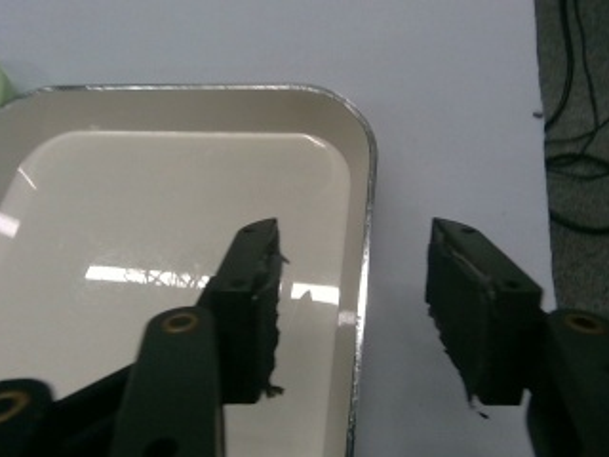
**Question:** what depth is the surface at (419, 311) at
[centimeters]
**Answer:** 13.4

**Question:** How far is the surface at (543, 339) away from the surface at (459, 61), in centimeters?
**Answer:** 13.8

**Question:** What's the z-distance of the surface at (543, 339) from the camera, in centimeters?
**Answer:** 6.6

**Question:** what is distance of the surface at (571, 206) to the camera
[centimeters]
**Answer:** 77.5

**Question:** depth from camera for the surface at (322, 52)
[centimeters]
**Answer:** 17.9

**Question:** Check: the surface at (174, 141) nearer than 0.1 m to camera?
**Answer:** No.

